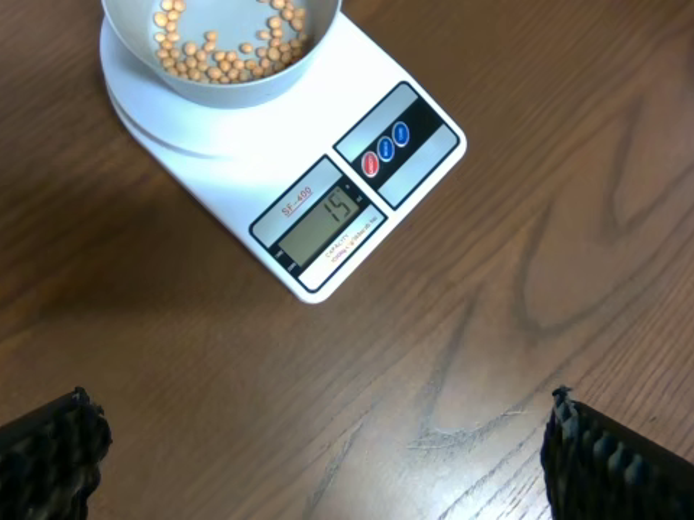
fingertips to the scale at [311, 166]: 20.9 cm
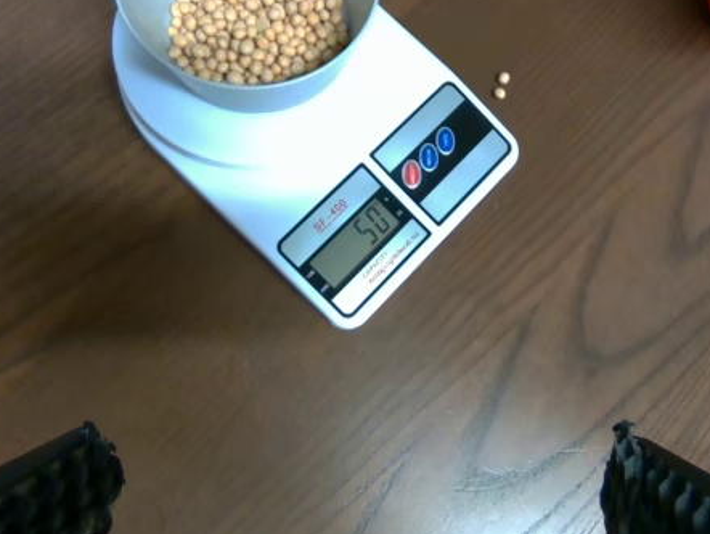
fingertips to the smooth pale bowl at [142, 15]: 23.4 cm
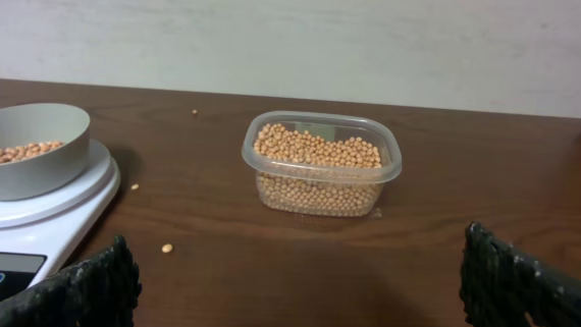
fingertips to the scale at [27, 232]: 29.1 cm
